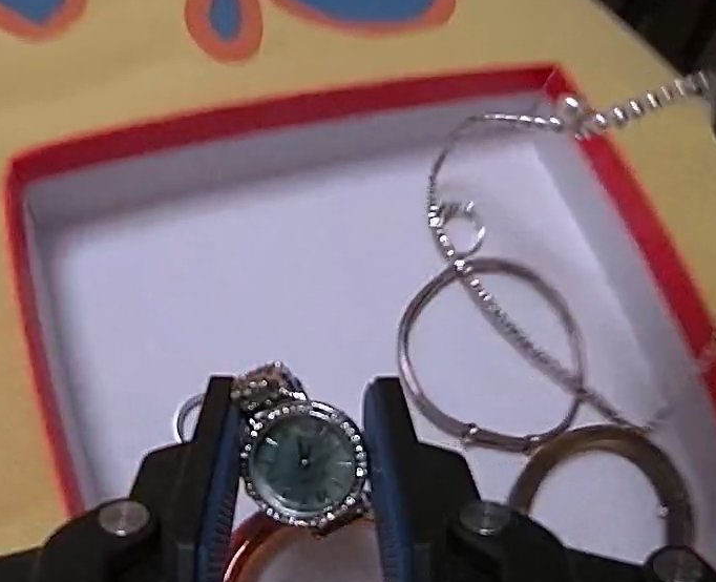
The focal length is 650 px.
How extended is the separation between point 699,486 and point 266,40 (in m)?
0.24

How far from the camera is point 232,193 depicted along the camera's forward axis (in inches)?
8.51

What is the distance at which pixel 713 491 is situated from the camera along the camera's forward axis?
0.20 metres

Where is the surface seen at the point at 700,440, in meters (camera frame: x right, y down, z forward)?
(0.126, 0.057, 0.210)

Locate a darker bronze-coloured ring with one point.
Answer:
[603,471]

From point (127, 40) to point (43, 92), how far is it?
0.04 m

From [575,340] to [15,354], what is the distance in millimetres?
189

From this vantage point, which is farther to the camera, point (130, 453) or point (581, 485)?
point (581, 485)

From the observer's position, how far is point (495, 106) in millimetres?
241

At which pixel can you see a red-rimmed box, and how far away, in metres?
(660, 245), 0.214 metres

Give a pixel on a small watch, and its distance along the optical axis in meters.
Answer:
[306, 462], 0.108 meters

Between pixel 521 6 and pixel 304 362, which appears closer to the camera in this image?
pixel 304 362

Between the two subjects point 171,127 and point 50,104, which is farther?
point 50,104

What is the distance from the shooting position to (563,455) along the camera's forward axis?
203 mm

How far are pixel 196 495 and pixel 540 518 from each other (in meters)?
0.15

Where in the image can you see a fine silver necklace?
(524, 334)

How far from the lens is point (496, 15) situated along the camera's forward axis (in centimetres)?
30.6

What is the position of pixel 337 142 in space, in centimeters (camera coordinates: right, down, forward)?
(-0.7, -5.2, 22.1)

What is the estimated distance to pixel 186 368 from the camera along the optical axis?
0.19m

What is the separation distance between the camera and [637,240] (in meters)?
0.22

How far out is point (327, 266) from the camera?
0.706 feet
